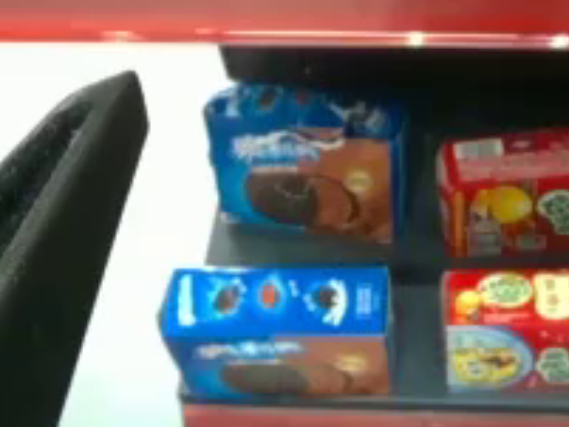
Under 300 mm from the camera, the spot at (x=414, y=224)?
no
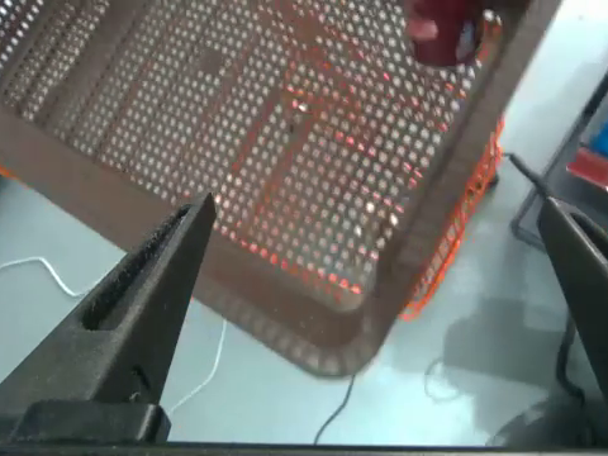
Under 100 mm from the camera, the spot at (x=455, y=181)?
no
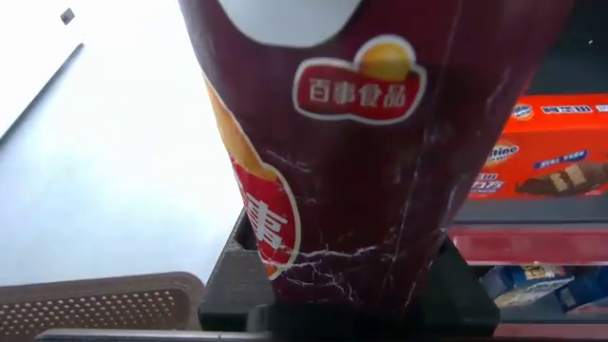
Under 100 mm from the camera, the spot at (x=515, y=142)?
no
